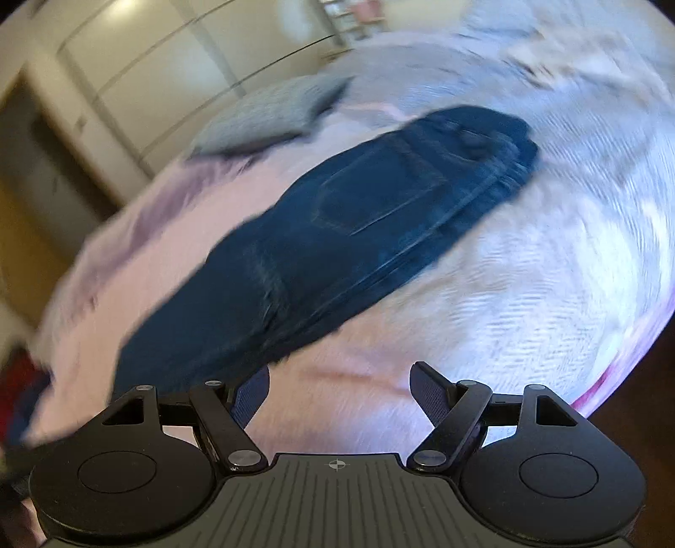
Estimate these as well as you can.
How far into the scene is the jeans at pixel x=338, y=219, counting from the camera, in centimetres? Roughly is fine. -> 32 cm
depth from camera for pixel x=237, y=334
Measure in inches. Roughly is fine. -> 12 in
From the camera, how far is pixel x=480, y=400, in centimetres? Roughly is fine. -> 8 cm
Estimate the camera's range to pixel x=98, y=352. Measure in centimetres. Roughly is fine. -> 51 cm
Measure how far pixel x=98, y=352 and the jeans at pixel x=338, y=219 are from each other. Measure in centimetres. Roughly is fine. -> 58 cm
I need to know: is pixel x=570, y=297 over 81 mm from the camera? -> yep
